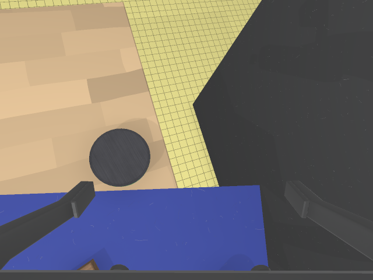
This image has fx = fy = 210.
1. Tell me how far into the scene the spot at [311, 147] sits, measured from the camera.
48.9 cm
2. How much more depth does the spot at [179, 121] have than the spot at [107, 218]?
82.6 cm
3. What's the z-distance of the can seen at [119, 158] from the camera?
29.6 cm
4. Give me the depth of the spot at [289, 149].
55.9 cm
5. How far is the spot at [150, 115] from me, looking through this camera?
35.6 cm
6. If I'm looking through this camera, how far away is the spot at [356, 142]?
39.1 cm
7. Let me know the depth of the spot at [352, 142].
39.8 cm
